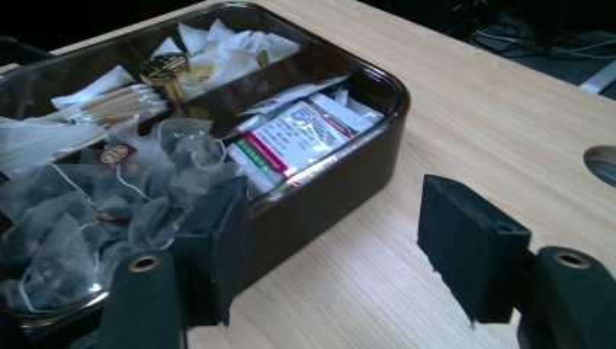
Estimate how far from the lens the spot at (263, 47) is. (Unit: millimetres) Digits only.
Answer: 290
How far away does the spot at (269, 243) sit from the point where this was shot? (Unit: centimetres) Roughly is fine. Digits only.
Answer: 18
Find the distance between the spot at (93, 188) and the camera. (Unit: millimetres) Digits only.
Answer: 186
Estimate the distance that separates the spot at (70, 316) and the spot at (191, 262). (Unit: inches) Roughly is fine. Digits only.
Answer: 4
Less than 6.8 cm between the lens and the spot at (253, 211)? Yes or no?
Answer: no
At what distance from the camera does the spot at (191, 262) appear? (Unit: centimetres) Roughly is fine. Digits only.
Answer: 7
